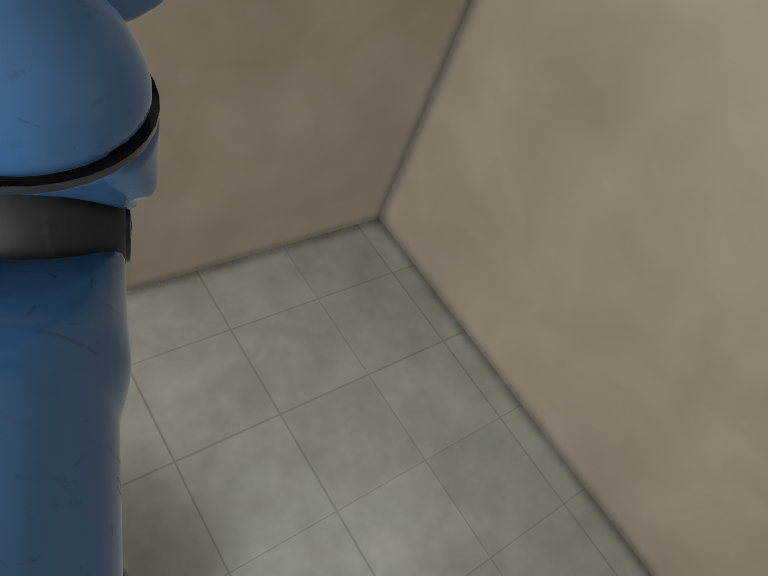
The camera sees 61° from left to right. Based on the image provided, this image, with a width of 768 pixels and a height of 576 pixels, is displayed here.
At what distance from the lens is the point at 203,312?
1894 millimetres

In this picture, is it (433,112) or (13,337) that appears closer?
(13,337)

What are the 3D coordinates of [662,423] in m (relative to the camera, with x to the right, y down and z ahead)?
(0.700, 0.341, 1.635)

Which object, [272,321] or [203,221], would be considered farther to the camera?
[272,321]

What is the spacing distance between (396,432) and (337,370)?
0.817 ft

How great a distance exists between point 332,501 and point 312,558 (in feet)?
0.493

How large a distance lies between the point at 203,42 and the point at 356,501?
115.6 centimetres

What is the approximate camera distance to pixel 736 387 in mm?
1449

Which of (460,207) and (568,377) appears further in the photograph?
(460,207)

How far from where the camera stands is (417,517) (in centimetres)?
170.9

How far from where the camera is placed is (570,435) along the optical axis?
1.905 metres

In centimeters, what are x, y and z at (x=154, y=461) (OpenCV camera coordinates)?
(-56.2, 42.5, 159.4)

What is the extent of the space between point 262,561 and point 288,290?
813 mm

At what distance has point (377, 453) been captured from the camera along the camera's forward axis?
5.862ft

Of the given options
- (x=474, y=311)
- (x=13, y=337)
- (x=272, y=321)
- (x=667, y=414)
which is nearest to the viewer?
(x=13, y=337)

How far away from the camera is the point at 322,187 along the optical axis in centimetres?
200.8

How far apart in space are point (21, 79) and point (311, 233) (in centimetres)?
191.1

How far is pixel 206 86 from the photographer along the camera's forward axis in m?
1.452

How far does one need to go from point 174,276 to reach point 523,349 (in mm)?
1066

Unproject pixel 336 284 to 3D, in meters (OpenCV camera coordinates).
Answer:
(-0.154, -0.011, 2.109)

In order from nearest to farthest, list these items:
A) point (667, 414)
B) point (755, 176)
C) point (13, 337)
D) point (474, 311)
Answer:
point (13, 337), point (755, 176), point (667, 414), point (474, 311)

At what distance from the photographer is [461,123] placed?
1.888 metres

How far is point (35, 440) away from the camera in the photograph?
254 millimetres
